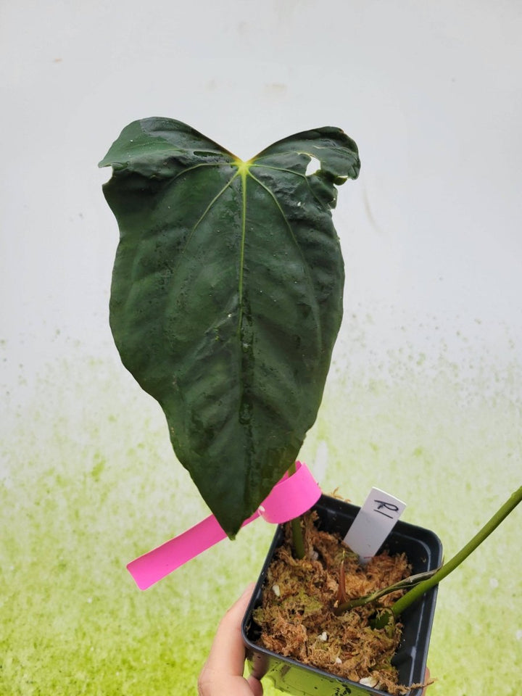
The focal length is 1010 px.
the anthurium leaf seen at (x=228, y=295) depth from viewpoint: 521 millimetres.
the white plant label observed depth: 649 millimetres.
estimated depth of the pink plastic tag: 624 millimetres.
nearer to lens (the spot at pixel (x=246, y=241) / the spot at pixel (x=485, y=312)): The spot at pixel (x=246, y=241).
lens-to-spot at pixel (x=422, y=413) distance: 841 millimetres.
